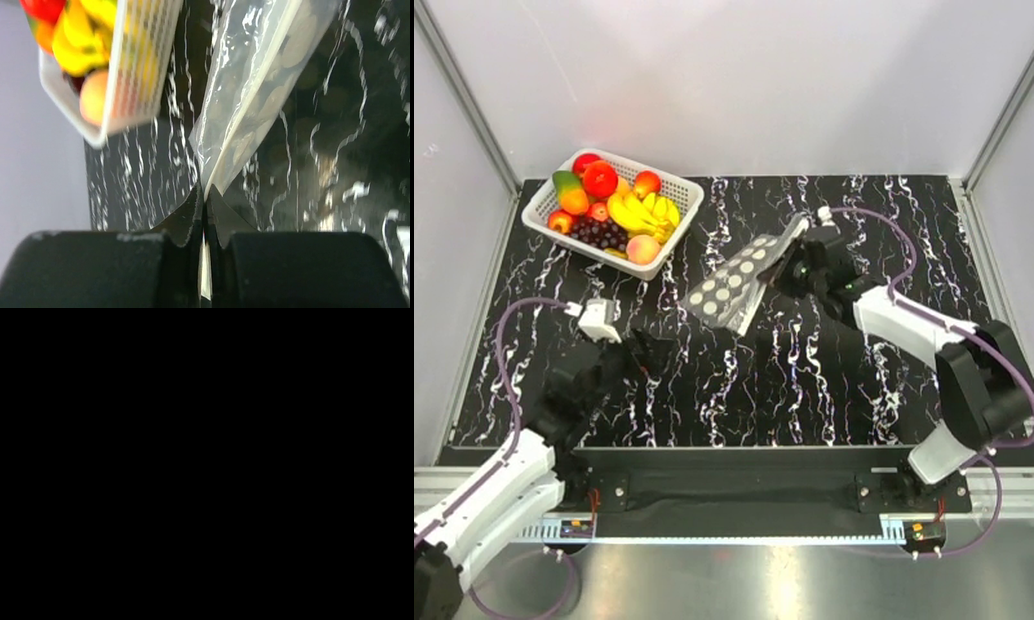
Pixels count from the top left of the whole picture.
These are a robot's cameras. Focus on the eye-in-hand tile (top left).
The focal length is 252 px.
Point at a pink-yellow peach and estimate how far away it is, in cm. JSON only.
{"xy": [94, 96], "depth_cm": 32.0}
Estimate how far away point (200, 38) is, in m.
0.327
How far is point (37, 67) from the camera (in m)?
0.615
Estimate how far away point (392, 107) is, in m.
0.189
